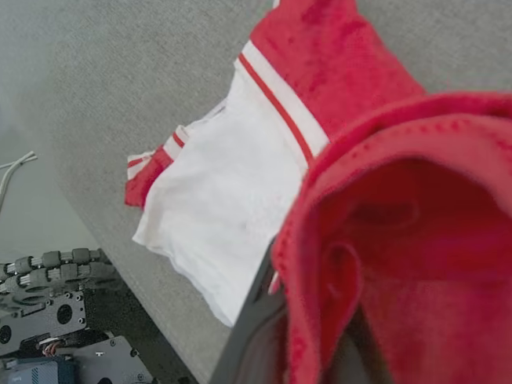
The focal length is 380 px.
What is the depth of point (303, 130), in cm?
20.3
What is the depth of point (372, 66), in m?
0.20
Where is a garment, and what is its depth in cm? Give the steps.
Position in the image: (214, 184)
Edge pixels: (167, 256), (367, 23)
Apparent size = sqrt((367 - 167)^2 + (256 - 23)^2) = 307 px
Physical size ≈ 17.2 cm
Depth = focal length * physical size / apparent size = 380 * 17.2 / 307 = 21.3 cm
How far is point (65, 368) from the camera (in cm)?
41.9
